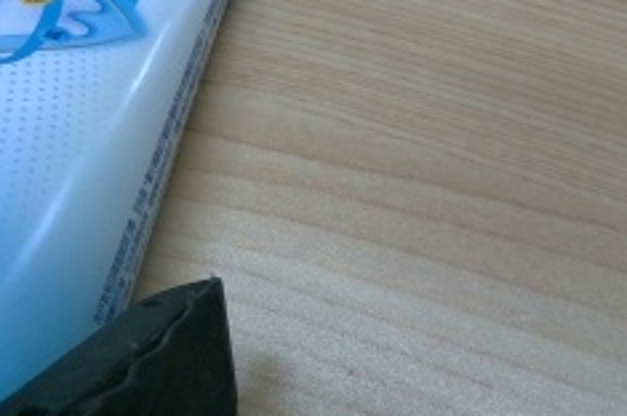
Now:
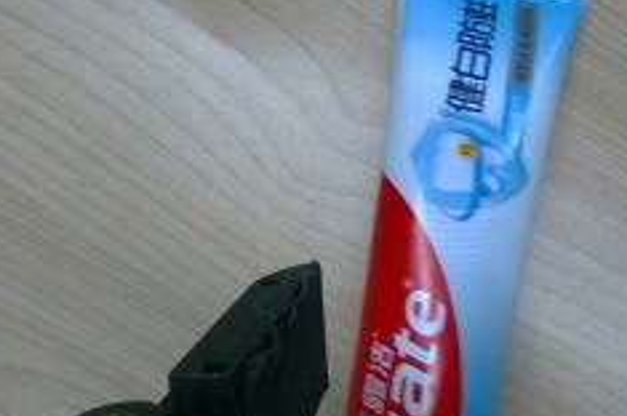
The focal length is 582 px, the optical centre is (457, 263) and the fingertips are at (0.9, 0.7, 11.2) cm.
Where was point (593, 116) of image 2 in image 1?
[294, 9]
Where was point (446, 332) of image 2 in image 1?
out of view
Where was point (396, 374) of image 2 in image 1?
out of view
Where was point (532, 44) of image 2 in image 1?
out of view
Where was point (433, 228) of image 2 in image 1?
out of view
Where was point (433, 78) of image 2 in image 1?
out of view
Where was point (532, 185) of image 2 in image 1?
[156, 40]
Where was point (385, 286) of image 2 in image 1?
out of view
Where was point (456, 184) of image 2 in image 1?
[6, 29]
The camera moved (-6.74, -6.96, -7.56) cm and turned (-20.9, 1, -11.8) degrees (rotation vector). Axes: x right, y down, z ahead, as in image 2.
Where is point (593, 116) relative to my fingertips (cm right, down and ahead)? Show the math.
Match in image 1: (294, 9)
Lens distortion: small
Corrected for the turn = (294, 9) rotated by (20.9, -1, 11.8) degrees = (331, -353)
Parallax in y = -353 − 116 = -469 px
Pixels from centre = -353 − 263 = -616 px
Depth = (focal length × move down − pixels from centre × move ahead) ÷ parallax = (582 × (-6.96) − (-616) × (-7.56)) ÷ (-469) = (-4050.72 − 4656.96) ÷ (-469) = -8707.68 ÷ (-469) = 18.6 cm
Right of the camera = (x − centre x) × depth ÷ focal length = (593 − 457) × 18.6 ÷ 582 = 4.3 cm
Down from the camera = (y − centre y) × depth ÷ focal length = (116 − 263) × 18.6 ÷ 582 = -4.7 cm
From the fingertips = (right, down, depth) − fingertips = (4.3, -4.7, 18.6) − (0.9, 0.7, 11.2) = (3.4, -5.4, 7.4) cm
Between the fingers? no
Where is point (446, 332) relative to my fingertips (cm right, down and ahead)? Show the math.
Match in image 1: out of view, so can't triangulate
Depth ≈ 14.4 cm
Right of the camera = (x − centre x) × depth ÷ focal length = (446 − 457) × 14.4 ÷ 582 = -0.3 cm
Down from the camera = (y − centre y) × depth ÷ focal length = (332 − 263) × 14.4 ÷ 582 = 1.7 cm
From the fingertips = (right, down, depth) − fingertips = (-0.3, 1.7, 14.4) − (0.9, 0.7, 11.2) = (-1.2, 1.0, 3.2) cm
Between the fingers? no
